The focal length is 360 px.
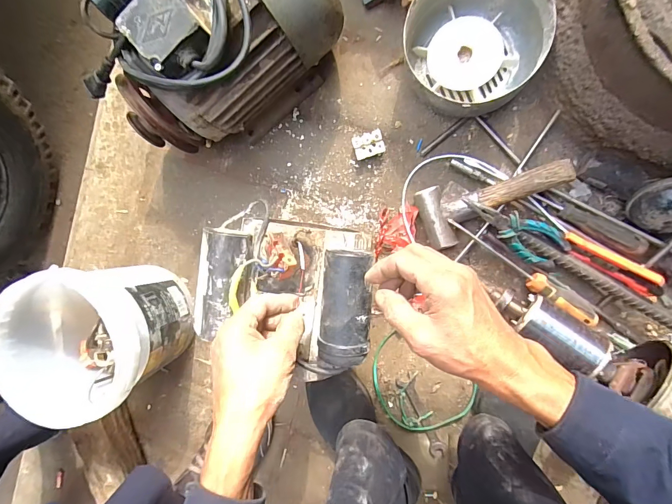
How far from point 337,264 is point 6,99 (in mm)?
775

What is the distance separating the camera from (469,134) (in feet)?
1.77

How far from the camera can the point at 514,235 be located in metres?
0.49

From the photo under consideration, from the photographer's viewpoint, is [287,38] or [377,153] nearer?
[287,38]

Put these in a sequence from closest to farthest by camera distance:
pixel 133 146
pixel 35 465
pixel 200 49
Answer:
1. pixel 200 49
2. pixel 133 146
3. pixel 35 465

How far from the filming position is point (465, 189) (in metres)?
0.53

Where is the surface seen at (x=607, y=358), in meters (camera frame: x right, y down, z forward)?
(0.341, 0.133, 0.451)

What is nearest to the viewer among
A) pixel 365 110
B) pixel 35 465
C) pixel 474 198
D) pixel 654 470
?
pixel 654 470

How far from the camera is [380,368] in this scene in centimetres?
58.7

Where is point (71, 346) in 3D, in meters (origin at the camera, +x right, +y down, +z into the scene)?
(-0.435, 0.156, 0.591)

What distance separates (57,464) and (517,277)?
946 mm

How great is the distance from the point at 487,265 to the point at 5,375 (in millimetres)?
701

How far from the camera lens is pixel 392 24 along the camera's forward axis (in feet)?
1.78

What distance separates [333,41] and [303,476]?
0.70 m

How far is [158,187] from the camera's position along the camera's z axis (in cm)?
62.5

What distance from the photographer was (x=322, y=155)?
1.886 ft

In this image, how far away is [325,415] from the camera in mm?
575

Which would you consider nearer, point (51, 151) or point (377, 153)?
point (377, 153)

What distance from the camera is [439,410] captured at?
1.905 ft

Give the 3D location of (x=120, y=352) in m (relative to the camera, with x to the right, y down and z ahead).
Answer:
(-0.270, 0.126, 0.449)

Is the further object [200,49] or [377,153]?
[377,153]

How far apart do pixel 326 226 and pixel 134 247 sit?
35.5 centimetres

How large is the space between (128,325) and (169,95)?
0.963 feet
